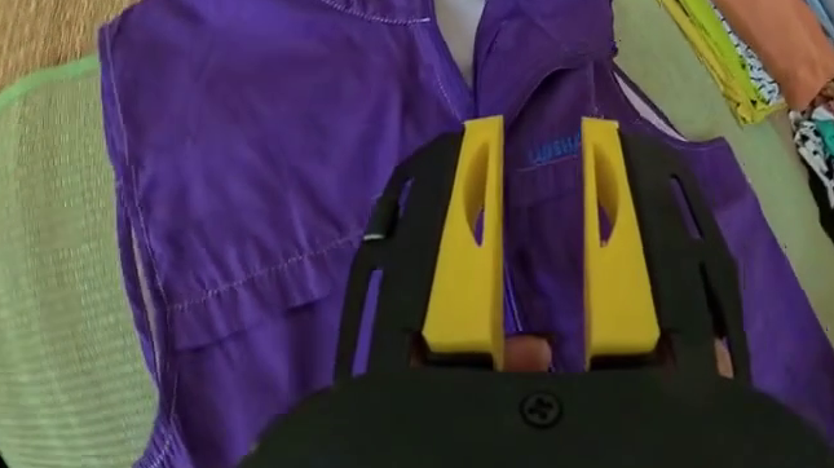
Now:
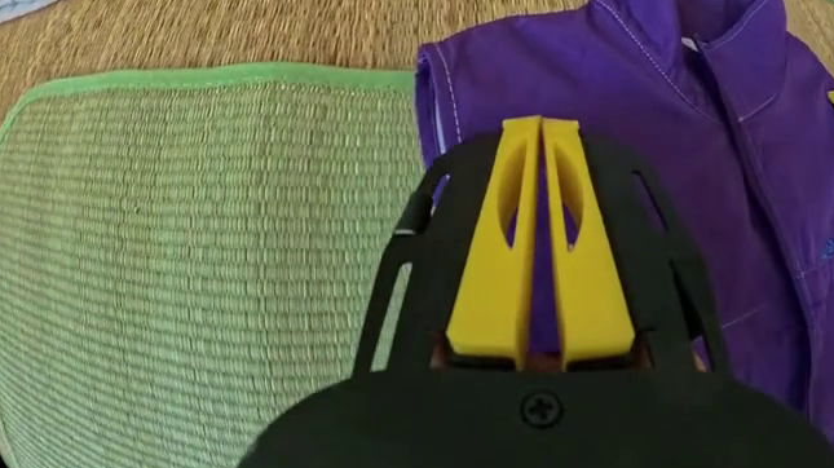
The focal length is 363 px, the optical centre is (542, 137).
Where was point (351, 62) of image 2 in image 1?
[67, 60]
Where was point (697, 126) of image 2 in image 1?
[339, 29]
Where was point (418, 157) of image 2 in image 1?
[99, 119]
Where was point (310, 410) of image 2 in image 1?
on the gripper
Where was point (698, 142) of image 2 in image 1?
[338, 44]
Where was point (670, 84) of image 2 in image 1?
out of view
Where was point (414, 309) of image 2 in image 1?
on the gripper
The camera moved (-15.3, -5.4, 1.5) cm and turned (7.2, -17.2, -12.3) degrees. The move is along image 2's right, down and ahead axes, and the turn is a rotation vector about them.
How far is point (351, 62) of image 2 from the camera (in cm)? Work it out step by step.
Same point in image 1: (67, 60)
Lens distortion: too large to triangulate
Depth ≈ 18.7 cm
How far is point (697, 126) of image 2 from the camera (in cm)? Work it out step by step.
Same point in image 1: (339, 29)
Lens distortion: too large to triangulate
Depth ≈ 23.2 cm
